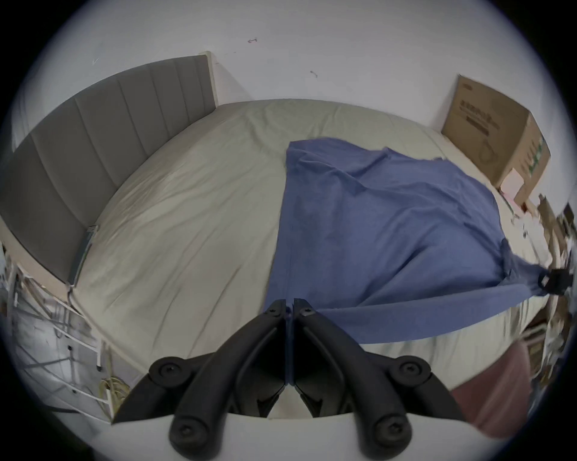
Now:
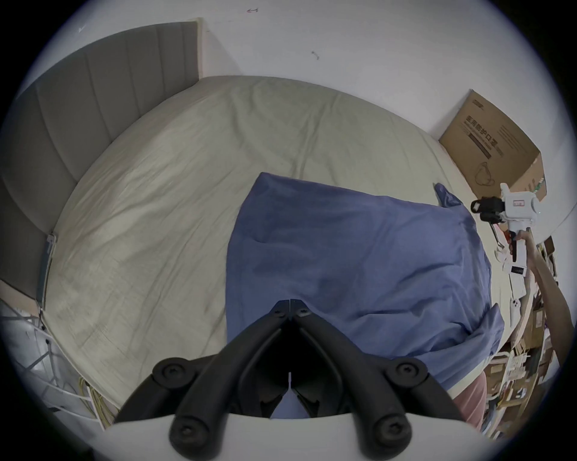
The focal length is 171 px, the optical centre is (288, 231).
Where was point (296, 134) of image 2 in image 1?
[304, 138]
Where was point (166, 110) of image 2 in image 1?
[193, 131]
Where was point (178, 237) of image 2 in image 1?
[216, 208]
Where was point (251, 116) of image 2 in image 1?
[266, 130]
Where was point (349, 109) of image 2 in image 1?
[350, 116]
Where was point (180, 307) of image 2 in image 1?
[215, 253]
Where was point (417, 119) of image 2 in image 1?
[416, 116]
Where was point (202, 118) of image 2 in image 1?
[226, 134]
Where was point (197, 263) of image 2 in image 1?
[232, 222]
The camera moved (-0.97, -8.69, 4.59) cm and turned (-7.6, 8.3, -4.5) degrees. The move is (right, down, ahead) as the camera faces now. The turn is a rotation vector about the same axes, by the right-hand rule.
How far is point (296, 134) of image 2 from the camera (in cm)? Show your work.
Same point in image 1: (304, 138)
Lens distortion: too large to triangulate
Depth by eye ≈ 32.9 cm
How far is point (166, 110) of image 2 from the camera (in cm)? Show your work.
Same point in image 1: (193, 131)
Lens distortion: too large to triangulate
Depth by eye ≈ 35.3 cm
